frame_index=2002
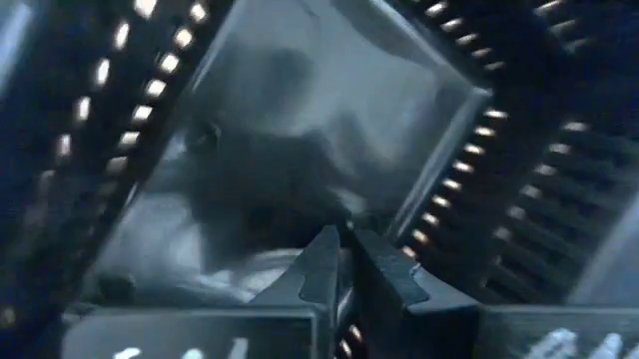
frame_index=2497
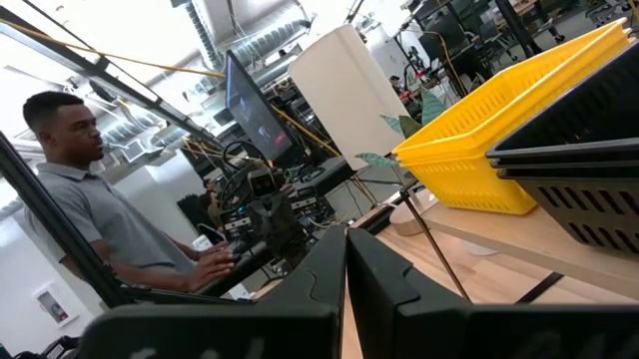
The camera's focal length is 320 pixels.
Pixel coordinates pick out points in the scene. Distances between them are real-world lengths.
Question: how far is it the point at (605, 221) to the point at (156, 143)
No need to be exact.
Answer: 449 centimetres

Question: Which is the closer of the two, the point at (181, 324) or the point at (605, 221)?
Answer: the point at (181, 324)

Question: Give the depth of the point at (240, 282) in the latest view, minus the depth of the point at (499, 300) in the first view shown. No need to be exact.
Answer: 97 centimetres

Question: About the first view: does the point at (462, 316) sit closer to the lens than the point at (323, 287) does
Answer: yes

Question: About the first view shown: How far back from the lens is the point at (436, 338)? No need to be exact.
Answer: 5 centimetres

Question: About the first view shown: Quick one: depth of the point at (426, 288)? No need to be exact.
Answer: 6 centimetres

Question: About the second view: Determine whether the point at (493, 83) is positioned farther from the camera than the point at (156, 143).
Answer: no

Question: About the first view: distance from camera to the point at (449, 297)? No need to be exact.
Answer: 6 centimetres

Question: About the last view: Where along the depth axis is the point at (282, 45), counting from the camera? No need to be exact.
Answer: 421 centimetres

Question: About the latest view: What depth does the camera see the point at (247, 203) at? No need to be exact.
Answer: 60 centimetres

